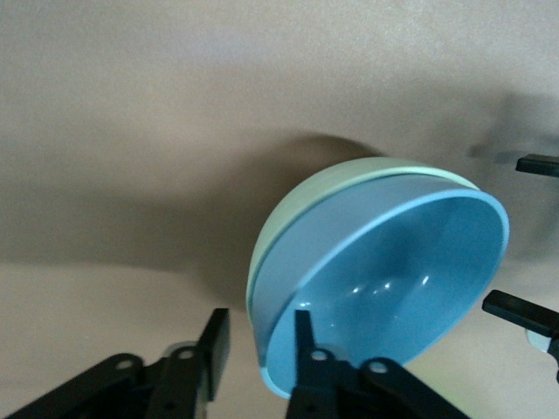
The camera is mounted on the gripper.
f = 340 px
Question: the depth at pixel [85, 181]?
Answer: About 6.8in.

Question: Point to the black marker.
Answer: This photo doesn't show any black marker.

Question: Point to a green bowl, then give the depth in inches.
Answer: [300, 205], 5.8in

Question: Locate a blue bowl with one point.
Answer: [394, 279]

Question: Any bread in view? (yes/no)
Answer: No.

